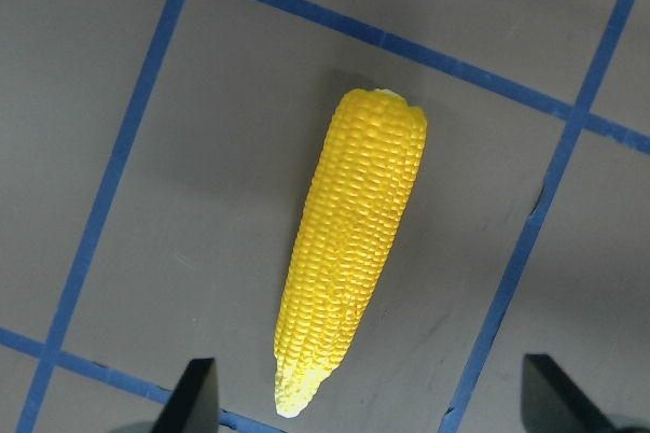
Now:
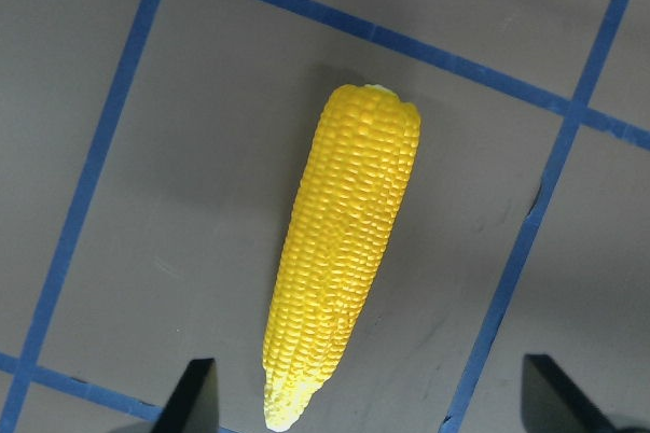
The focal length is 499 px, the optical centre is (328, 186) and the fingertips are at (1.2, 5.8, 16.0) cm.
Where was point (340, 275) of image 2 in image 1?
[348, 269]
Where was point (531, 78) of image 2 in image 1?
[535, 83]
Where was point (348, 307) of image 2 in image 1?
[356, 299]
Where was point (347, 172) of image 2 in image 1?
[356, 172]
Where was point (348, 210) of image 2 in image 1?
[357, 207]
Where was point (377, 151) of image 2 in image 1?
[385, 152]
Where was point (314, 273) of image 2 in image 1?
[323, 266]
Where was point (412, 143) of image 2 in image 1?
[418, 145]
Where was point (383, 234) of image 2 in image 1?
[389, 231]
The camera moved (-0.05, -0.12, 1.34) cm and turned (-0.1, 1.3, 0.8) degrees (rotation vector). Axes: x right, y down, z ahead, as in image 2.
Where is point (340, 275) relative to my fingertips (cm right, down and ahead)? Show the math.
Match in image 1: (348, 269)
Lens distortion: small
Corrected for the turn = (348, 269) rotated by (0.1, -1.3, -0.8) degrees = (338, 268)
Shift in y = 268 − 275 = -7 px, too small to triangulate
Depth ≈ 23.2 cm
Right of the camera = (x − centre x) × depth ÷ focal length = (340 − 328) × 23.2 ÷ 499 = 0.6 cm
Down from the camera = (y − centre y) × depth ÷ focal length = (275 − 186) × 23.2 ÷ 499 = 4.1 cm
Offset = (right, down, depth) − fingertips = (0.6, 4.1, 23.2) − (1.2, 5.8, 16.0) = (-0.6, -1.7, 7.2) cm
If I closed now, would that point be between the fingertips? no
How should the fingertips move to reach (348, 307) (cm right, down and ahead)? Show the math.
Match in image 1: (356, 299)
Lens distortion: small
Corrected for the turn = (356, 299) rotated by (0.1, -1.3, -0.8) degrees = (346, 298)
Shift in y = 298 − 307 = -9 px, too small to triangulate
Depth ≈ 23.8 cm
Right of the camera = (x − centre x) × depth ÷ focal length = (348 − 328) × 23.8 ÷ 499 = 1.0 cm
Down from the camera = (y − centre y) × depth ÷ focal length = (307 − 186) × 23.8 ÷ 499 = 5.8 cm
Offset = (right, down, depth) − fingertips = (1.0, 5.8, 23.8) − (1.2, 5.8, 16.0) = (-0.2, 0.0, 7.8) cm
If I closed now, would that point be between the fingertips? no
